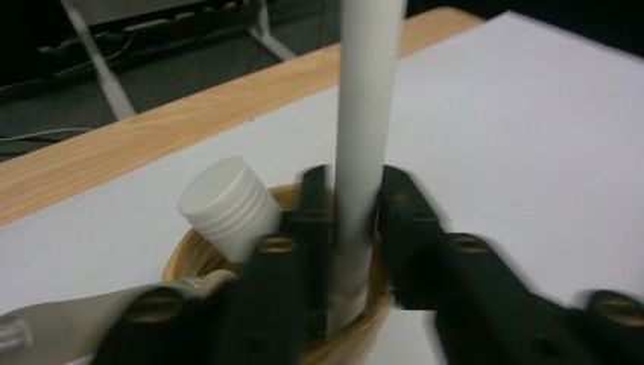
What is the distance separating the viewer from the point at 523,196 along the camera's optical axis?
23.2 centimetres

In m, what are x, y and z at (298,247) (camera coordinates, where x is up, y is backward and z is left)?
(-0.014, -0.071, 0.005)

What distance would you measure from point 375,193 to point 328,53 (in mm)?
349

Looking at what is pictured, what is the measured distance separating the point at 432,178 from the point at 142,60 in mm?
1695

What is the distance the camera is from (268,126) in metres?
0.278

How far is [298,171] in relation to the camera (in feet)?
0.803

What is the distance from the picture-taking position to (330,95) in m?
0.311

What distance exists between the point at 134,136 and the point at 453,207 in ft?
0.903

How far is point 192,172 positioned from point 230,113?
0.100 meters

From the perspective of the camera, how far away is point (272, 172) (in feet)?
0.797

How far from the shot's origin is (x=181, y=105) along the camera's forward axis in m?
0.329

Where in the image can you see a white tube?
(365, 152)

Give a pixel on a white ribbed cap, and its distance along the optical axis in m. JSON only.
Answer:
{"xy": [230, 206], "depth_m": 0.096}

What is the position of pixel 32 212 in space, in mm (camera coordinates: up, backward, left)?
(-21, -238, 211)

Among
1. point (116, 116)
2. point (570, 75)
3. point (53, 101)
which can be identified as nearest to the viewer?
point (570, 75)

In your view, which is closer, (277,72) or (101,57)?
(277,72)

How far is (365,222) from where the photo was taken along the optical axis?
0.096 metres

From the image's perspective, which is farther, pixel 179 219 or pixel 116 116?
pixel 116 116

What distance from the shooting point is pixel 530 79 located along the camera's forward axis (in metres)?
0.335
